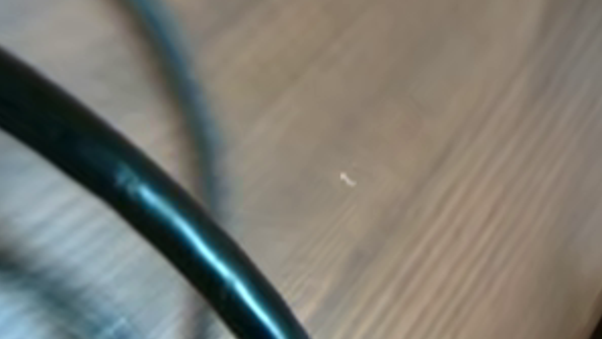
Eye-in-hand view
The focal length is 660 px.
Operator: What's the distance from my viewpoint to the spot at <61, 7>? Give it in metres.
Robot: 0.115 m
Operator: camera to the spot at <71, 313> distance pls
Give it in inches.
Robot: 5.1 in
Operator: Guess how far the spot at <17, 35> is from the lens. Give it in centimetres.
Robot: 11.1 cm
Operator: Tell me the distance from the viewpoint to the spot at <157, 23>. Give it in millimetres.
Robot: 127 mm
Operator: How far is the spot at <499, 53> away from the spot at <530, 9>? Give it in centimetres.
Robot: 2.3 cm
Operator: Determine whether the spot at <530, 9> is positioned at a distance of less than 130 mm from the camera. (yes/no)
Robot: no
